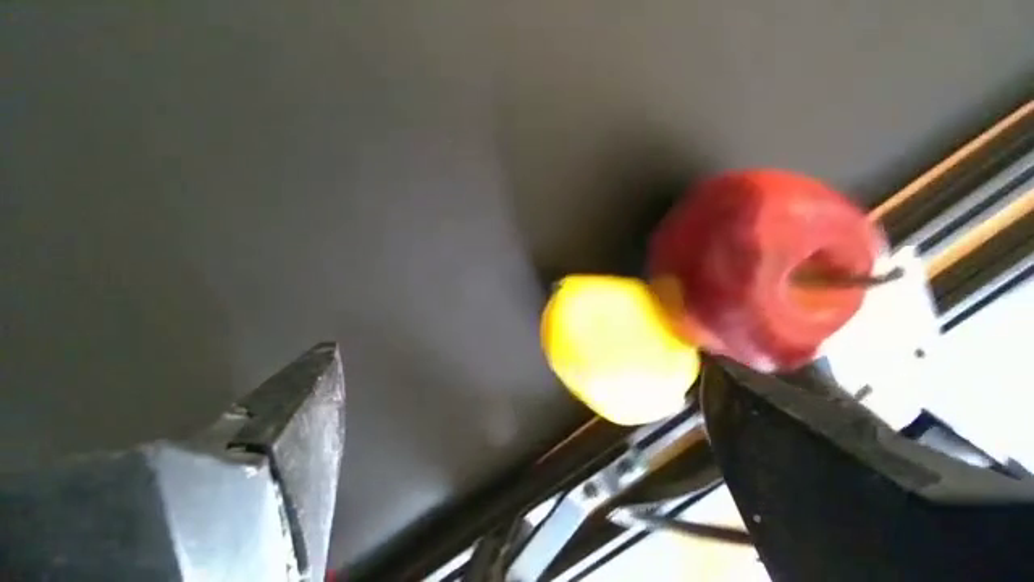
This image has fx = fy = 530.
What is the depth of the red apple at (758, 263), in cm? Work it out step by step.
Real span ≈ 7.3 cm
Edge pixels: (661, 224), (860, 305)
Span in the image = sqrt((860 - 661)^2 + (305 - 224)^2) = 215 px
Distance = focal length * real span / span in the image = 530 * 7.3 / 215 = 18.0 cm
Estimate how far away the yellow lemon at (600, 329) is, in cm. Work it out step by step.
Real span ≈ 6.6 cm
Edge pixels: (564, 280), (666, 416)
Span in the image = sqrt((666 - 564)^2 + (416 - 280)^2) = 170 px
Distance = focal length * real span / span in the image = 530 * 6.6 / 170 = 20.6 cm
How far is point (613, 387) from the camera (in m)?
0.195
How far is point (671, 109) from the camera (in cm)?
20.9
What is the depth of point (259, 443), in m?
0.066
